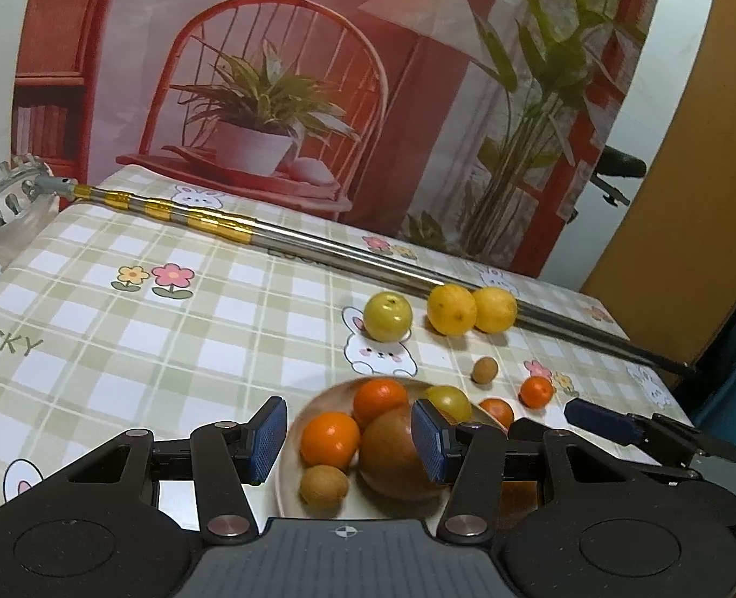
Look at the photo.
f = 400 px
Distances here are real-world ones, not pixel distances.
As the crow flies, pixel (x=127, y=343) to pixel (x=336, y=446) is 17.6 cm.
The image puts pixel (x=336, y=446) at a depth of 21.8 cm.
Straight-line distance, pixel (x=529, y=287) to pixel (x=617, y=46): 60.6 cm.
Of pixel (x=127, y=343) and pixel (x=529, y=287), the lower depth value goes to pixel (x=127, y=343).
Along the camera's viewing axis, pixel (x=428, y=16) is 57.4 cm out.
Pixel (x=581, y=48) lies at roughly 62.3 cm from the camera.
